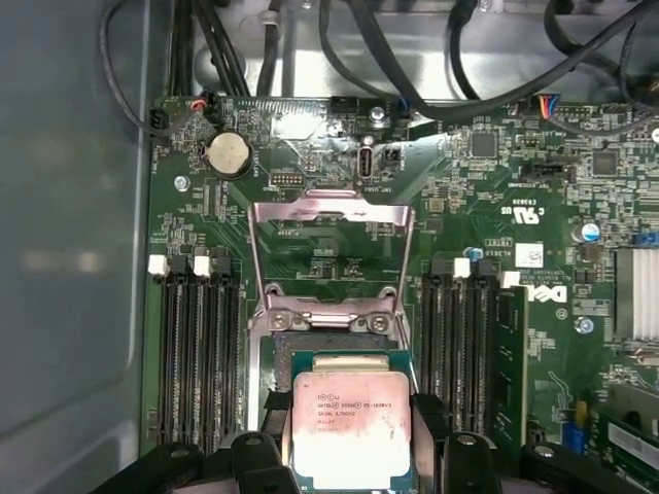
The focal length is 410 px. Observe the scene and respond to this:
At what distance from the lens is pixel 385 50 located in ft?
0.487

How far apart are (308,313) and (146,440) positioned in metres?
0.101

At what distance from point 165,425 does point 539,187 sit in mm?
214

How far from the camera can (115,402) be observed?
18.0cm

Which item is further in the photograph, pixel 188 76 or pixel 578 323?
pixel 188 76

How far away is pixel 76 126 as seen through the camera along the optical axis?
0.492 feet

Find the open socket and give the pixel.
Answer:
(335, 349)

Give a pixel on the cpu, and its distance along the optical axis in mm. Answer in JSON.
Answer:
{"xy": [351, 426], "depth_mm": 149}

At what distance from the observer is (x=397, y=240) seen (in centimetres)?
19.7

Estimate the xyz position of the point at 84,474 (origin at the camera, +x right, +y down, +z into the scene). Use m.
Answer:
(-0.098, 0.090, 0.163)

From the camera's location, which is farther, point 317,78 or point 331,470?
point 317,78

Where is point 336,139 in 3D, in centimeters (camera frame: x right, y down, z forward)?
(0.4, -5.6, 20.0)

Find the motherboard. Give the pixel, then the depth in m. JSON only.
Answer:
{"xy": [484, 206], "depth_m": 0.197}

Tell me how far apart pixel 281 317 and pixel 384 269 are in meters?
0.054

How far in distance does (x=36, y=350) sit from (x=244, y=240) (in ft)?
0.311

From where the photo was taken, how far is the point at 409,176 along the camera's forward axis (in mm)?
199

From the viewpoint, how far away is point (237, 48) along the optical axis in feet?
0.724

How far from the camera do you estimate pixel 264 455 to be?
10.1 centimetres

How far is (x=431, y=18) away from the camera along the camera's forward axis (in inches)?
8.42

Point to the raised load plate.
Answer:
[356, 208]
